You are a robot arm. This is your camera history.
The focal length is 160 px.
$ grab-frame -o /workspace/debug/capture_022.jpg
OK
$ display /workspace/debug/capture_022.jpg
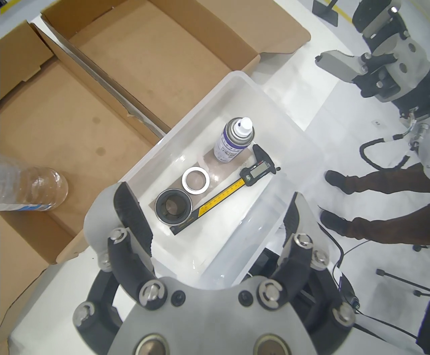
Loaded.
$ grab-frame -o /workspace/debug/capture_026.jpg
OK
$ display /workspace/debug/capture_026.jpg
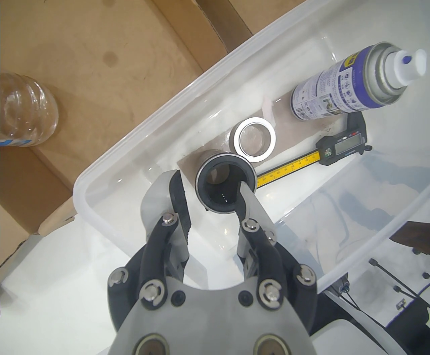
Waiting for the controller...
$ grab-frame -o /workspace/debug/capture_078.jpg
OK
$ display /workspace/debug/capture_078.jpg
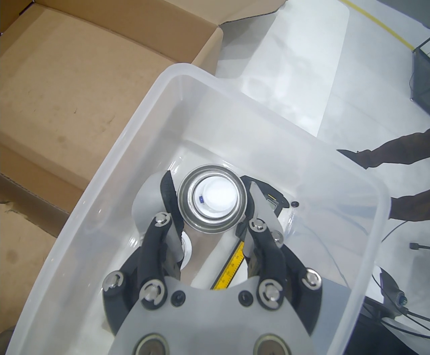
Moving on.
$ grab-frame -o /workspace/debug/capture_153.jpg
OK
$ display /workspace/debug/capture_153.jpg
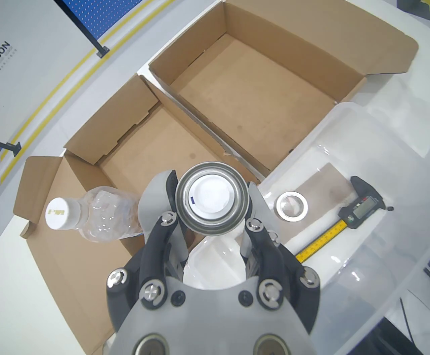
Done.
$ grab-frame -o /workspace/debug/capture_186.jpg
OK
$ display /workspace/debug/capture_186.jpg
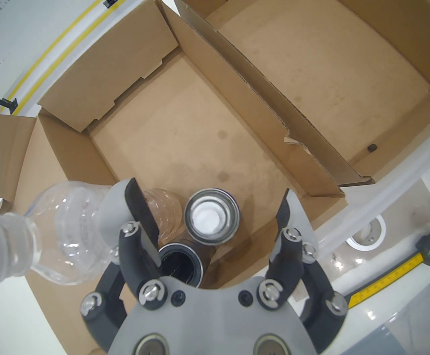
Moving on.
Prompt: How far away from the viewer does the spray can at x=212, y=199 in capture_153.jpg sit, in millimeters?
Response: 101mm

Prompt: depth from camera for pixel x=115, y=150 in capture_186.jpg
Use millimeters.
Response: 247mm

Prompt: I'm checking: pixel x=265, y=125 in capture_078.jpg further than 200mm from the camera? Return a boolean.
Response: false

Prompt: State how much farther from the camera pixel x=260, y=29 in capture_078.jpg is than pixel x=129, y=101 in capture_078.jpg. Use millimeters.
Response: 47mm

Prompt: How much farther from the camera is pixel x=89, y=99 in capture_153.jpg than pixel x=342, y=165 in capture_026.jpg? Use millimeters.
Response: 1320mm

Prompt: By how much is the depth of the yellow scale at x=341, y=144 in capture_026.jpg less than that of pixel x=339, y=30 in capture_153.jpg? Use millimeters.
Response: 86mm

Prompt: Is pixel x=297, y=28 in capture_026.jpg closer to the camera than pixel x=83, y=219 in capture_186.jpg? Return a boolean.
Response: false

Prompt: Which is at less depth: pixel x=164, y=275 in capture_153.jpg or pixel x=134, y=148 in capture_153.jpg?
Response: pixel x=164, y=275 in capture_153.jpg

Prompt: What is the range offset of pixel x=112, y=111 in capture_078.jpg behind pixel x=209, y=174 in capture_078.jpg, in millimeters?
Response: 91mm

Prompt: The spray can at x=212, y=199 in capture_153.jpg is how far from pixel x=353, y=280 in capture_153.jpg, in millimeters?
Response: 277mm

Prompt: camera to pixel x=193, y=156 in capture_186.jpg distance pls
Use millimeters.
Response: 226mm

